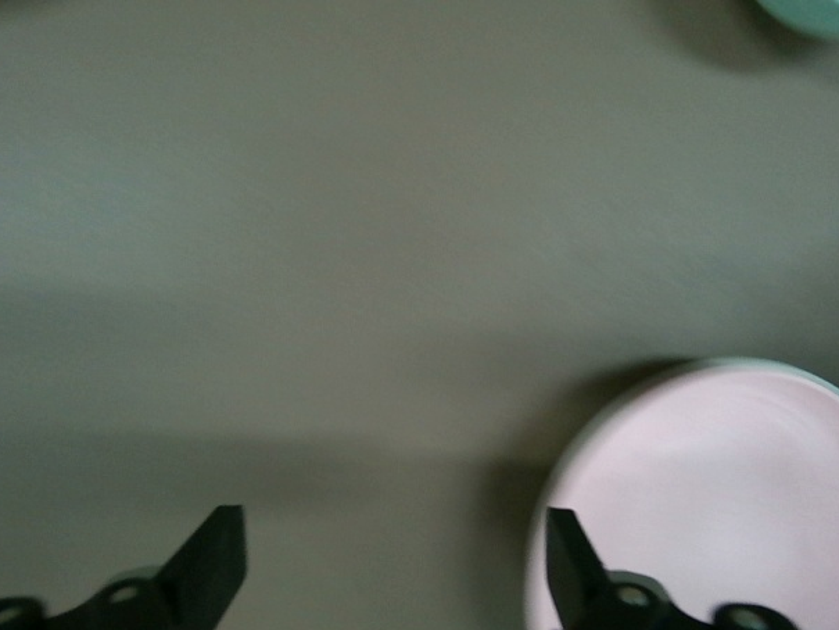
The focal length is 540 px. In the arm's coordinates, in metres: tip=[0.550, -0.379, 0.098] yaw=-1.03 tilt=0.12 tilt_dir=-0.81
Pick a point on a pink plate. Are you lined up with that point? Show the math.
Pink plate: pixel (719, 484)
Where the gripper would land: (385, 456)
Offset right in the image: about 0.163 m
Offset up in the image: about -0.020 m
Image right, in the arm's axes = (cos(yaw), sin(yaw)) = (cos(-1.03), sin(-1.03)) = (0.515, -0.857)
Image up, in the arm's axes = (-sin(yaw), cos(yaw)) = (0.857, 0.515)
Move = offset right * image right + offset up * image up = 0.163 * (0.515, -0.857) + (-0.020) * (0.857, 0.515) = (0.067, -0.150) m
Target = tip + move = (0.550, -0.379) + (0.067, -0.150) = (0.617, -0.529) m
Length of the move = sqrt(0.067^2 + (-0.150)^2) = 0.164 m
Lined up (within 0.02 m)? 0.164 >= 0.02, so no
